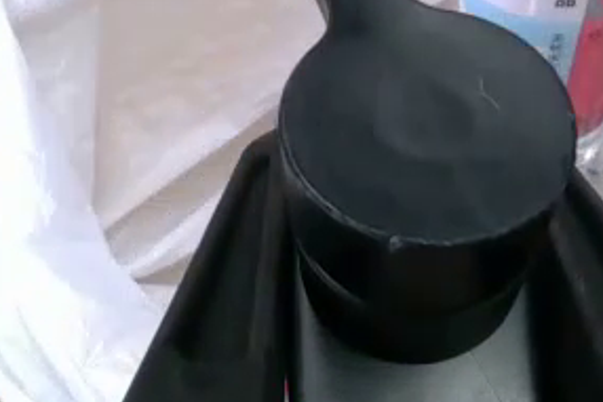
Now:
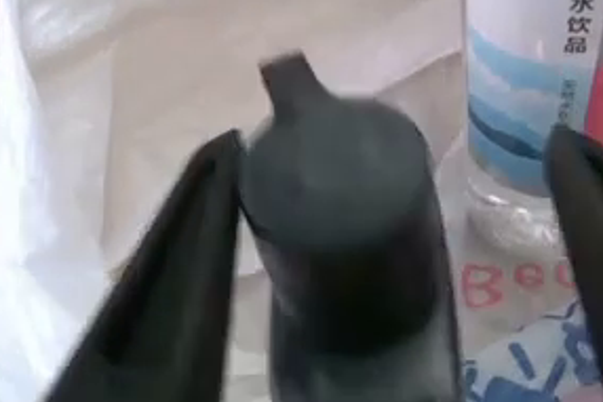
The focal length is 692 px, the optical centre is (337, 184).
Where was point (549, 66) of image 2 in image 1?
[540, 20]
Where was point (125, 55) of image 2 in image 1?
[108, 18]
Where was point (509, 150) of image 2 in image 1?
hidden
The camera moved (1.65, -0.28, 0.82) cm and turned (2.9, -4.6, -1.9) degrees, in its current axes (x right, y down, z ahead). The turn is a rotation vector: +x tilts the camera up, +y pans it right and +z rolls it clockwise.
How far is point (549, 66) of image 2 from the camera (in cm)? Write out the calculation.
In image 1: (540, 20)
Lens distortion: small
With the camera's turn undone = (540, 20) rotated by (-2.9, 4.6, 1.9) degrees = (604, 60)
Shift in x = 604 - 549 = 55 px
Pixels from centre = 604 - 337 = 267 px
Depth = (focal length * move right - pixels from centre * move ahead) / shift = (692 * 1.65 - 267 * 0.82) / 55 = (1141.8 - 218.94) / 55 = 922.86 / 55 = 16.8 cm
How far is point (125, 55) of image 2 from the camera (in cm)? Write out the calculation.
In image 1: (108, 18)
Lens distortion: small
With the camera's turn undone = (108, 18) rotated by (-2.9, 4.6, 1.9) degrees = (175, 52)
Shift in x = 175 - 125 = 50 px
Pixels from centre = 175 - 337 = -162 px
Depth = (focal length * move right - pixels from centre * move ahead) / shift = (692 * 1.65 - (-162) * 0.82) / 50 = (1141.8 - (-132.84)) / 50 = 1274.64 / 50 = 25.5 cm
